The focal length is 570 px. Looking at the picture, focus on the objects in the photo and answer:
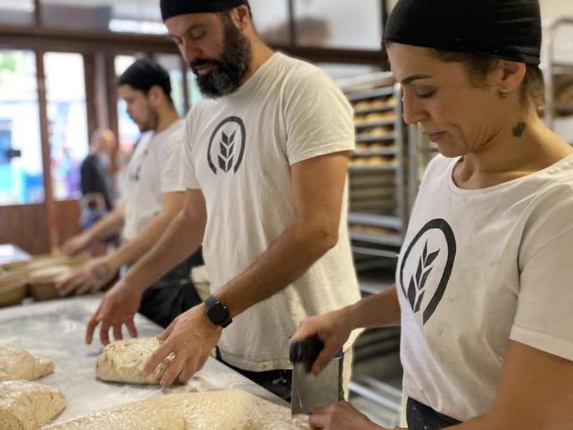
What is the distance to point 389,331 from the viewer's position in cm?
370

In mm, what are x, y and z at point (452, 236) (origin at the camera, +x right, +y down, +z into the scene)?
(226, 29, 786)

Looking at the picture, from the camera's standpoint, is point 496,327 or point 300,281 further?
point 300,281

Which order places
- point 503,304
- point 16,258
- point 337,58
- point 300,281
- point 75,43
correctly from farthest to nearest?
1. point 337,58
2. point 75,43
3. point 16,258
4. point 300,281
5. point 503,304

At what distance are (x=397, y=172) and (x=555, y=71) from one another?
3.02ft

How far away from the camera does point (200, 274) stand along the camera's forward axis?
171cm

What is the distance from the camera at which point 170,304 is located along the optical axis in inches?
70.9

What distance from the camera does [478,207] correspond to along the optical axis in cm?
76

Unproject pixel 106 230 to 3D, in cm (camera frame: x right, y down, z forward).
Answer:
(-83, 7, 260)

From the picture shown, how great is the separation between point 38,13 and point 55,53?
25 cm

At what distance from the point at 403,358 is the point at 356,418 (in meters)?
0.13

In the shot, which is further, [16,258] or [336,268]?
[16,258]

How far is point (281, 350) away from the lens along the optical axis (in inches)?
49.0

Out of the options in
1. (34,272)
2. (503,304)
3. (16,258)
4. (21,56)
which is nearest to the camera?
(503,304)

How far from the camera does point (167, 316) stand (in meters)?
1.79

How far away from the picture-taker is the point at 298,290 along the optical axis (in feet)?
4.10

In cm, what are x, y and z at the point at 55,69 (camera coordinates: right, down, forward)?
(-215, -136, 527)

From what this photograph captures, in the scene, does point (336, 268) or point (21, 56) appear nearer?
point (336, 268)

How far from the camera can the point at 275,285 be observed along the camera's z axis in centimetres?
113

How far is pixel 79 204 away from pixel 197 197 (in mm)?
4460

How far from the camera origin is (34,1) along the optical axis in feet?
10.3

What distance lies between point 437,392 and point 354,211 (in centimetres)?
274

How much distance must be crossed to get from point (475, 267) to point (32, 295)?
161cm
